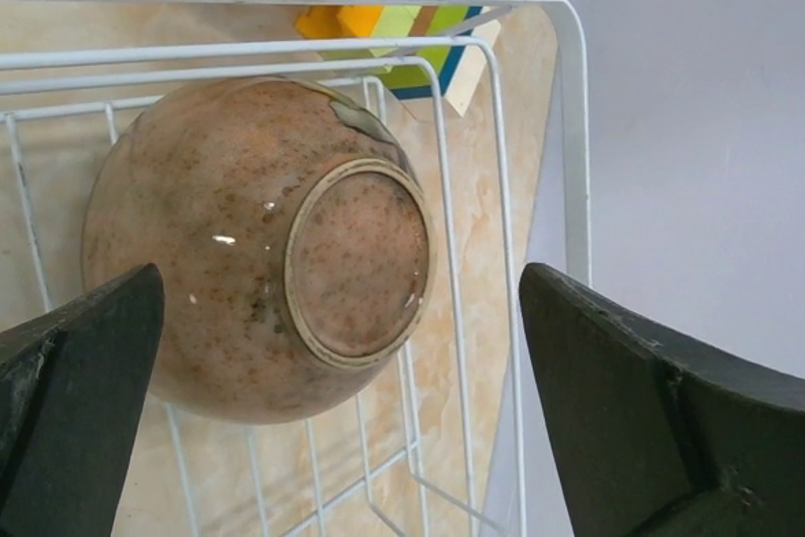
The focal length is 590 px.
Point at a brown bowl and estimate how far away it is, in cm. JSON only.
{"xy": [258, 251], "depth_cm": 15.4}
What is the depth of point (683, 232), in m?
0.391
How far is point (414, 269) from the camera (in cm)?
17.7
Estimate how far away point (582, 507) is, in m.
0.111
